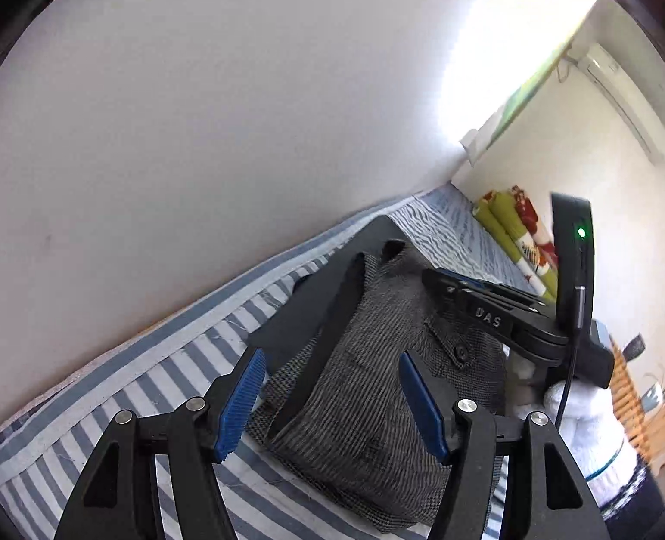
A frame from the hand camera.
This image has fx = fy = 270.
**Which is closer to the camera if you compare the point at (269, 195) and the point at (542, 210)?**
the point at (269, 195)

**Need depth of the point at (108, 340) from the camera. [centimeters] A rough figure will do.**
12 cm

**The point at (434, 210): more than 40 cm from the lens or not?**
yes

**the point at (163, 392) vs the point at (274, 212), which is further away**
the point at (274, 212)

